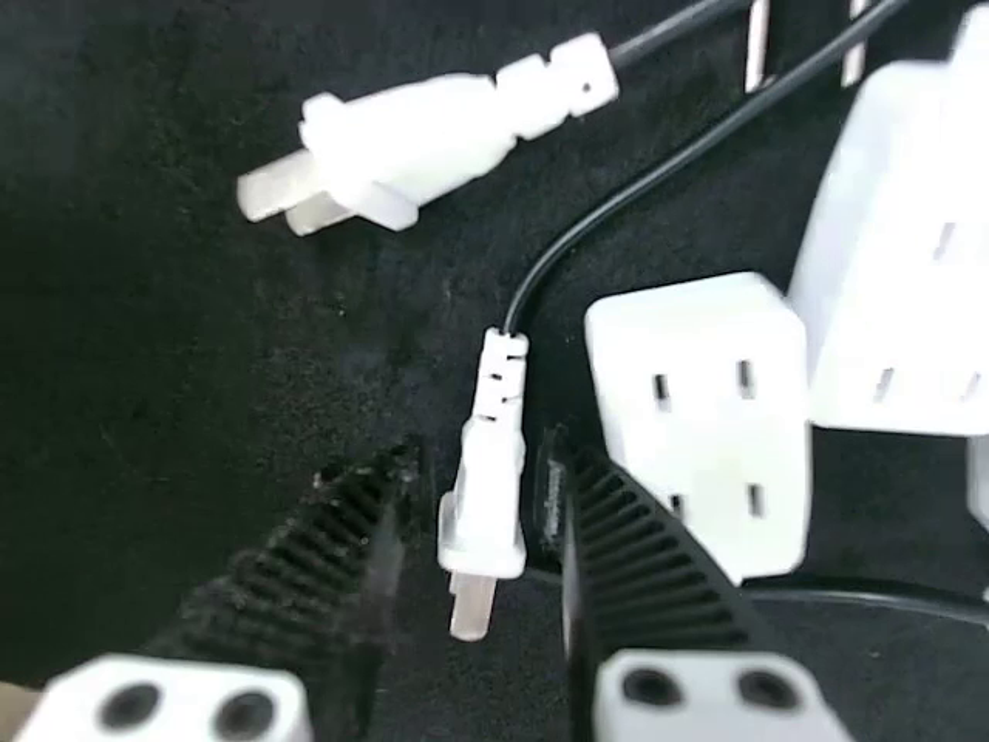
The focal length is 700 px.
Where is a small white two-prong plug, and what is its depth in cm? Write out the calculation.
Pixel: (482, 544)
Opposite edges: (480, 639), (484, 341)
Size in the image = √((484 - 480)² + (639 - 341)²) = 298 px
Actual size ≈ 5.2 cm
Depth = focal length × actual size / size in the image = 700 × 5.2 / 298 = 12.2 cm
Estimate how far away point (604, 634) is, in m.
0.085
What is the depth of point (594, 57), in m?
0.090
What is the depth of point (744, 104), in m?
0.101
